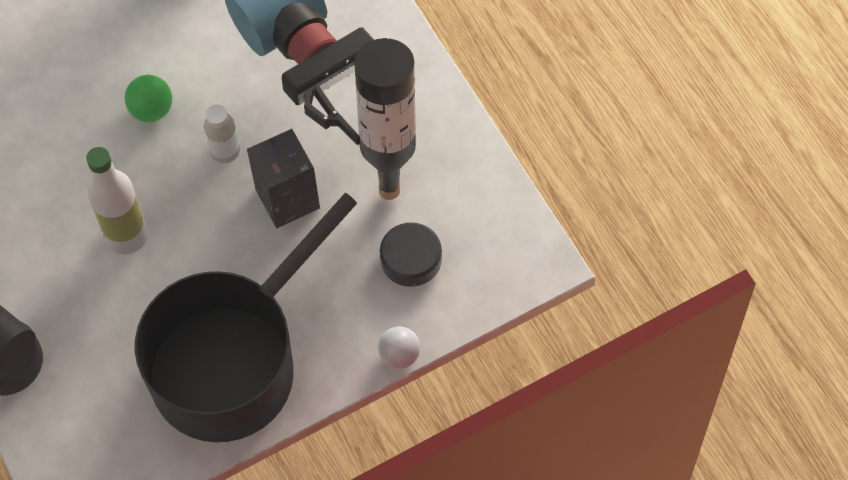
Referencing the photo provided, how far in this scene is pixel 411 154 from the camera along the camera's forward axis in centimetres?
256.8

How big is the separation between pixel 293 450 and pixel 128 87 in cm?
77.3

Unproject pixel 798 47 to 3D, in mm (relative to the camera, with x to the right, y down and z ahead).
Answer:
(687, -353, 3516)

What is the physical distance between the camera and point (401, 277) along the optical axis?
260.5 centimetres

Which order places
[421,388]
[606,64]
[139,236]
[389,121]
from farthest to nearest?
[606,64], [421,388], [139,236], [389,121]

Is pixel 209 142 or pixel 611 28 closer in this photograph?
pixel 209 142

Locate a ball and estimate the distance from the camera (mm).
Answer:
[148, 98], 2696 mm

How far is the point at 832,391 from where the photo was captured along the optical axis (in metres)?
3.226

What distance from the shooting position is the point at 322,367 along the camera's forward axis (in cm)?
258.3

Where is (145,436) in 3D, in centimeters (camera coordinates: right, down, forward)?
(-37.0, 26.1, 254.5)

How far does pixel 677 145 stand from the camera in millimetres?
3433

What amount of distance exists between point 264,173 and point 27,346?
38.7 centimetres

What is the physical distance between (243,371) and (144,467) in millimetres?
183

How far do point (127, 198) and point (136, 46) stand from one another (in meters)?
0.352

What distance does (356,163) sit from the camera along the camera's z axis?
2716 mm

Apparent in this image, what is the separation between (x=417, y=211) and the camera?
2682mm

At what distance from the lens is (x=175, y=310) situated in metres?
2.572

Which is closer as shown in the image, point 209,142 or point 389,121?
point 389,121
